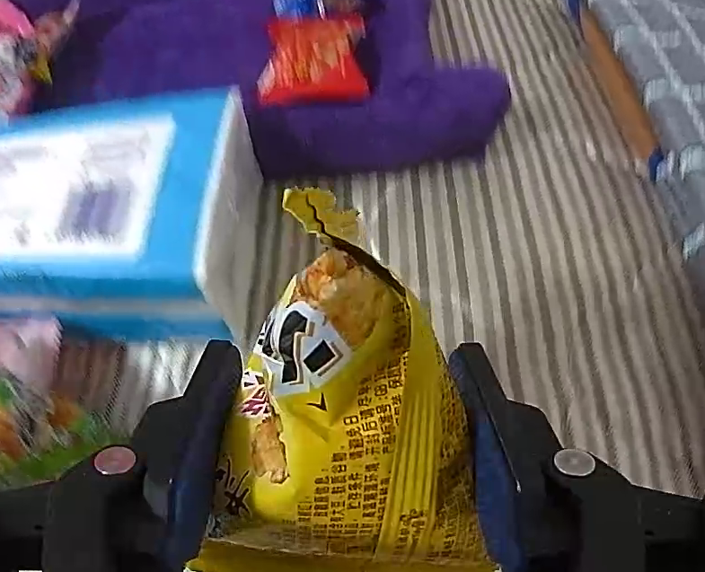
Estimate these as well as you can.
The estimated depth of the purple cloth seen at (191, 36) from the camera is 326 mm.
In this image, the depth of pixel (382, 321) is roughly 101 mm.
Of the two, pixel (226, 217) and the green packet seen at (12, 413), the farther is pixel (226, 217).
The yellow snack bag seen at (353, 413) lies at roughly 94 mm from the camera.
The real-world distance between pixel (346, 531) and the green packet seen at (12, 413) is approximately 120 mm.
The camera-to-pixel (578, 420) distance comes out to 186 mm.
